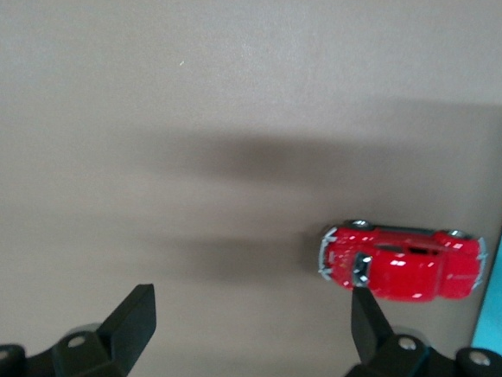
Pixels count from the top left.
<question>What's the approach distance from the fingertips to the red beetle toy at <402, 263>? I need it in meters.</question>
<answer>0.049</answer>
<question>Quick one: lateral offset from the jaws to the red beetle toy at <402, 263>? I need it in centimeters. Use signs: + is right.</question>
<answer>9.0</answer>
